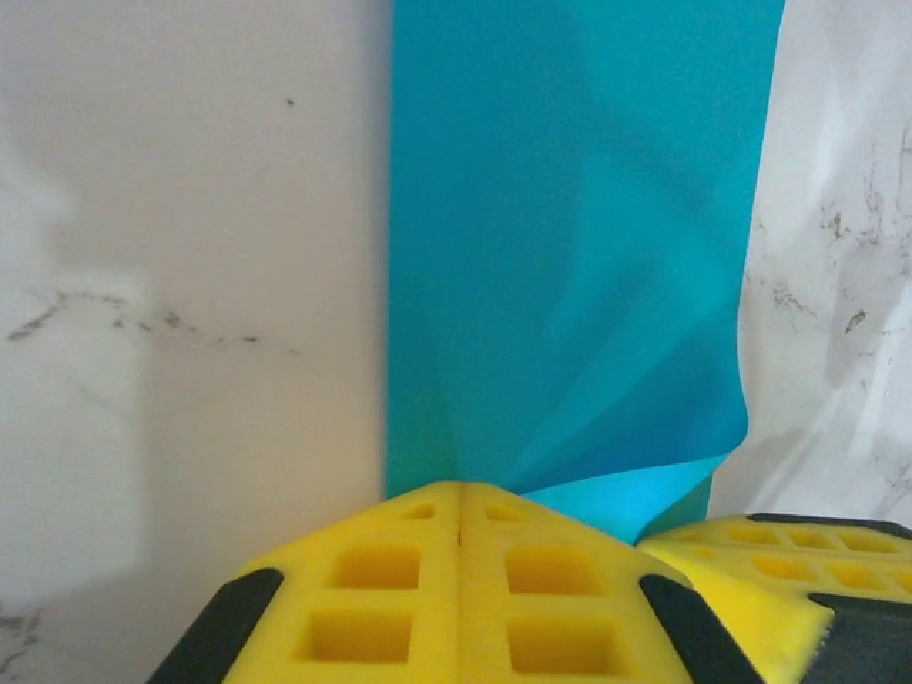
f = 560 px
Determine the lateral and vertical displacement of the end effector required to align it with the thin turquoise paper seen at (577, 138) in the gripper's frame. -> Go 1.9 centimetres right and 5.6 centimetres up.
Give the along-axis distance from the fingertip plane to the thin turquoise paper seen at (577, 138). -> 2.9 centimetres more.
